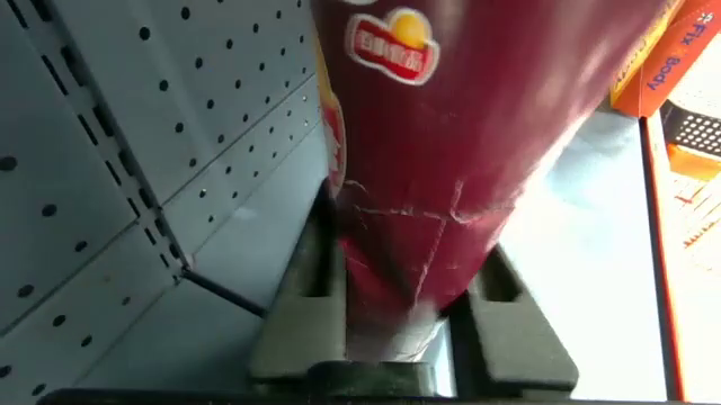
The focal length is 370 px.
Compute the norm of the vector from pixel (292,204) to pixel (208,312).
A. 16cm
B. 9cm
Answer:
B.
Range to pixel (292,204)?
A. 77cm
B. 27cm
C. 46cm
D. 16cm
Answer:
B.
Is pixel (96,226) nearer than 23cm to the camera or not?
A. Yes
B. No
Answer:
A.
